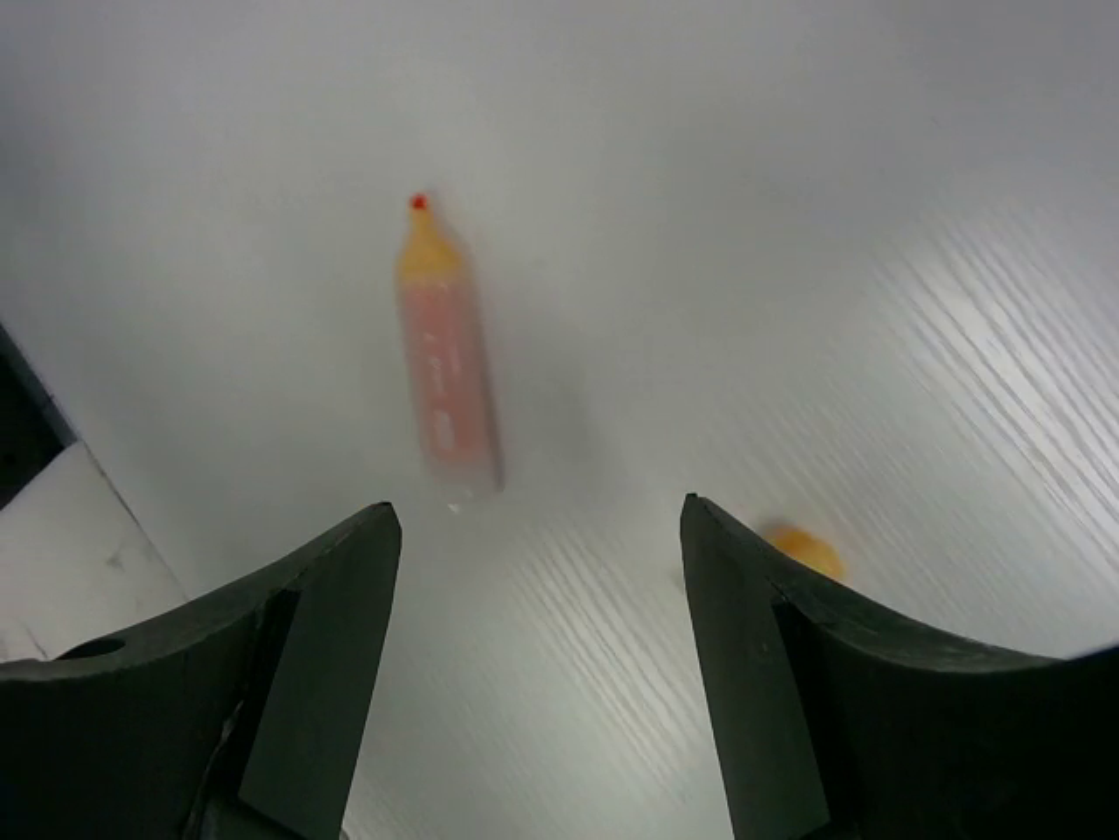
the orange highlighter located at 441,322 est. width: 0.027 metres
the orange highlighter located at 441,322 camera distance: 0.229 metres
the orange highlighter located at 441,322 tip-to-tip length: 0.103 metres
